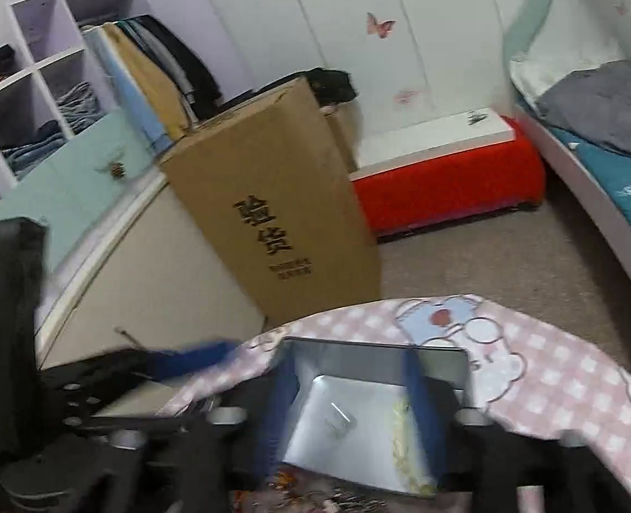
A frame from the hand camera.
distance camera to the spot at [265, 84] ... 140.2 cm
distance camera to the spot at [459, 171] ... 118.3 cm
distance camera to the spot at [342, 97] ... 122.5 cm
distance camera to the spot at [170, 322] ... 90.2 cm
